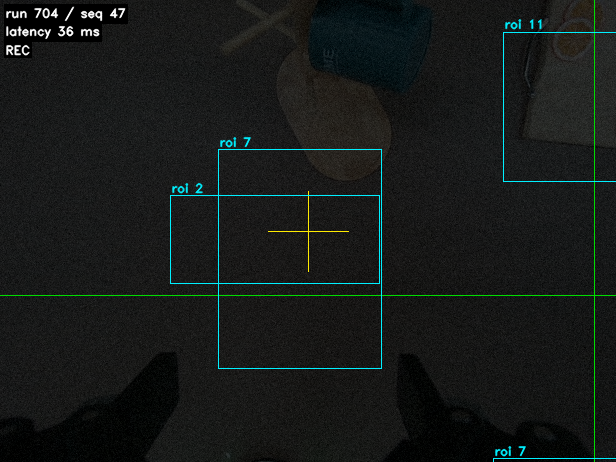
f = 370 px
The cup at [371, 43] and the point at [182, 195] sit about 39.3 centimeters from each other.
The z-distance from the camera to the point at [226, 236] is 61.6 centimeters.
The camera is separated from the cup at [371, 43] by 33.3 centimeters.
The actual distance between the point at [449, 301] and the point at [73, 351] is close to 66.2 centimeters.
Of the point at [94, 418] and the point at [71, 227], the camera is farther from the point at [71, 227].
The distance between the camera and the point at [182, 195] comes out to 60.5 centimeters.
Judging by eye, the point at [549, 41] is 54.6 centimeters from the camera.
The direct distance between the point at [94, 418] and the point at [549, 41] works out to 69.2 centimeters.
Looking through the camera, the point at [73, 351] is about 65.3 centimeters away.
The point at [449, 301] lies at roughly 63.1 centimeters from the camera.
